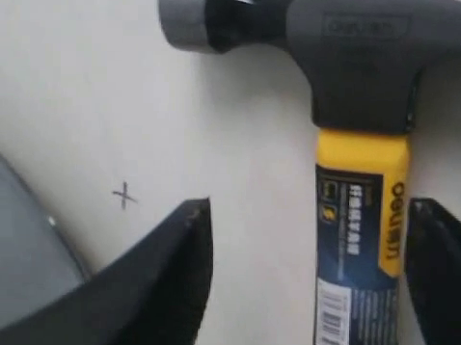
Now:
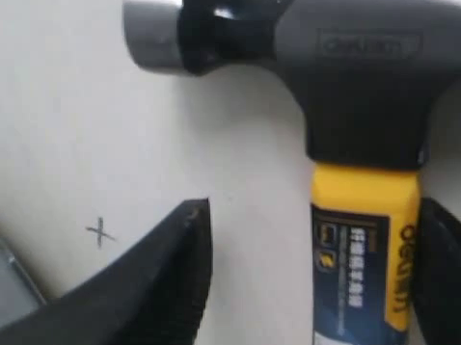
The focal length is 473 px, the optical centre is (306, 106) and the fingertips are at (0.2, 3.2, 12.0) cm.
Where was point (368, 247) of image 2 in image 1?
[365, 201]
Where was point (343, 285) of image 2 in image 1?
[343, 235]
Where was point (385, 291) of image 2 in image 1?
[379, 240]
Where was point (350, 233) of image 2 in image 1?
[349, 189]
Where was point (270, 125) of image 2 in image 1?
[281, 97]
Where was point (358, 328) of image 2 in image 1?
[355, 273]
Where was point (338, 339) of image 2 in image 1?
[339, 284]
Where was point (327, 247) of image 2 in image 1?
[329, 202]
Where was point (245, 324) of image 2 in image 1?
[256, 275]
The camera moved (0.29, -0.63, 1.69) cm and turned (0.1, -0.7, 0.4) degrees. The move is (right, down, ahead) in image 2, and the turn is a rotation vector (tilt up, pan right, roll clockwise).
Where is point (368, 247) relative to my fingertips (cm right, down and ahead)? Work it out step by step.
In image 1: (365, 201)
Lens distortion: small
With the camera's turn undone = (365, 201) rotated by (-0.1, 0.7, -0.4) degrees = (372, 202)
Parallax in y = 202 - 247 = -45 px
Pixels from centre = 202 - 106 = 96 px
Depth = (focal length * move down - pixels from centre * move ahead) / parallax = (473 * (-0.63) - 96 * 1.69) / (-45) = (-297.99 - 162.24) / (-45) = -460.23 / (-45) = 10.2 cm
Right of the camera = (x - centre x) * depth / focal length = (368 - 306) * 10.2 / 473 = 1.3 cm
Down from the camera = (y - centre y) * depth / focal length = (247 - 106) * 10.2 / 473 = 3.0 cm
From the fingertips = (right, down, depth) - fingertips = (1.3, 3.0, 10.2) - (0.2, 3.2, 12.0) = (1.1, -0.2, -1.8) cm
Between the fingers? yes
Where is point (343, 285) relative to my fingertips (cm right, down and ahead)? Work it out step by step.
In image 1: (343, 235)
Lens distortion: small
With the camera's turn undone = (343, 235) rotated by (-0.1, 0.7, -0.4) degrees = (350, 236)
Parallax in y = 236 - 285 = -49 px
Pixels from centre = 236 - 106 = 130 px
Depth = (focal length * move down - pixels from centre * move ahead) / parallax = (473 * (-0.63) - 130 * 1.69) / (-49) = (-297.99 - 219.7) / (-49) = -517.69 / (-49) = 10.6 cm
Right of the camera = (x - centre x) * depth / focal length = (343 - 306) * 10.6 / 473 = 0.8 cm
Down from the camera = (y - centre y) * depth / focal length = (285 - 106) * 10.6 / 473 = 4.0 cm
From the fingertips = (right, down, depth) - fingertips = (0.8, 4.0, 10.6) - (0.2, 3.2, 12.0) = (0.6, 0.8, -1.4) cm
Between the fingers? yes
